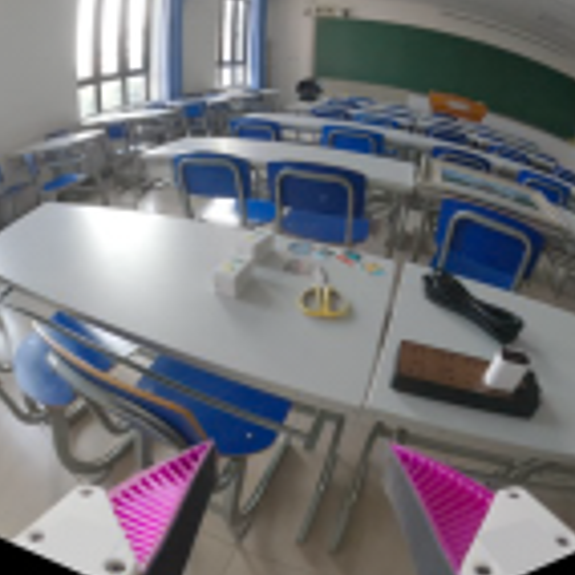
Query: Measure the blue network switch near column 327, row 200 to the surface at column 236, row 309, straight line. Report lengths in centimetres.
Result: not in the image
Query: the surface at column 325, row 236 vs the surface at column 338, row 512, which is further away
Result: the surface at column 325, row 236
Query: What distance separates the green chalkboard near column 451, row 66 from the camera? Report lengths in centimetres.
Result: around 507.1 cm
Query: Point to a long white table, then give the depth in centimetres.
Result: column 196, row 269, 69.6 cm
